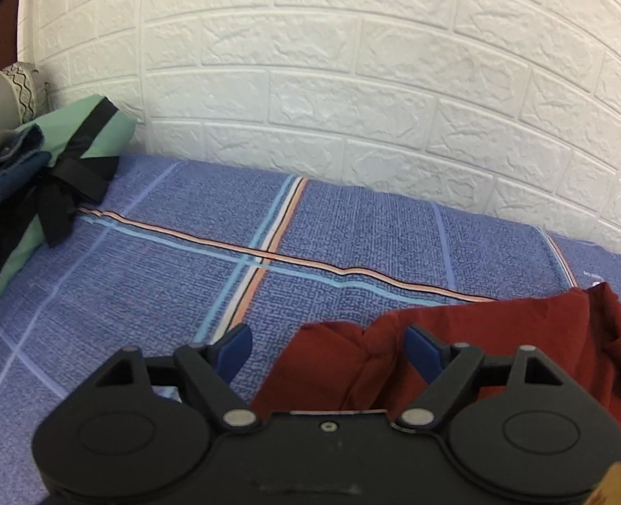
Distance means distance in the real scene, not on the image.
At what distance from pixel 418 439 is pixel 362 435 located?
12 millimetres

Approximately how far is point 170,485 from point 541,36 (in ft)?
1.560

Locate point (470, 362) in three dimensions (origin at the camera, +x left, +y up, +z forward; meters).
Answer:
(-0.050, -0.035, 0.083)

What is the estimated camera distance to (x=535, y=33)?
223mm

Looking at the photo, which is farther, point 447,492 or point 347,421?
point 347,421

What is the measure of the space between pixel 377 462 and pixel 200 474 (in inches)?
1.28

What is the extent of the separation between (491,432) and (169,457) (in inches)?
2.56

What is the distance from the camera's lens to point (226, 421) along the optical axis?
0.058 m

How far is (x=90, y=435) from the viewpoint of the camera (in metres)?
0.044

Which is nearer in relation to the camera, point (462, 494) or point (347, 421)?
point (462, 494)

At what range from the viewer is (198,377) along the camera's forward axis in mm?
77

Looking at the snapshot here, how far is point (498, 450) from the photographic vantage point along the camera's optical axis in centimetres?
4.2

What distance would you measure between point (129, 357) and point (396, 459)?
0.084 metres

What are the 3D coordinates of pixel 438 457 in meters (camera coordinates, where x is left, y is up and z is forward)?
(-0.024, -0.039, 0.045)

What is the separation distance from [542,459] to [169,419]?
0.258 ft

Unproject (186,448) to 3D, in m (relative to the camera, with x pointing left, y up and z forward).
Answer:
(0.025, -0.038, 0.047)

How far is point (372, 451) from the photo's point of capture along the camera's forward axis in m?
0.049

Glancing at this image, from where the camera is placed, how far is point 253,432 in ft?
0.181

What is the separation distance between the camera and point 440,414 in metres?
0.059

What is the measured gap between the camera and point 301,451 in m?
0.050
